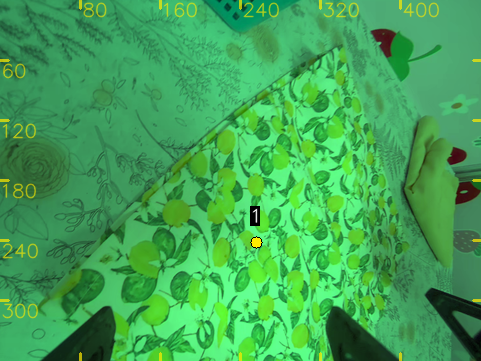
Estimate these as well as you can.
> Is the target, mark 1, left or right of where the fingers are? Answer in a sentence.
Pretty sure it's right.
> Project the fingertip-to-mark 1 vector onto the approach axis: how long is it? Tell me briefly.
About 124 mm.
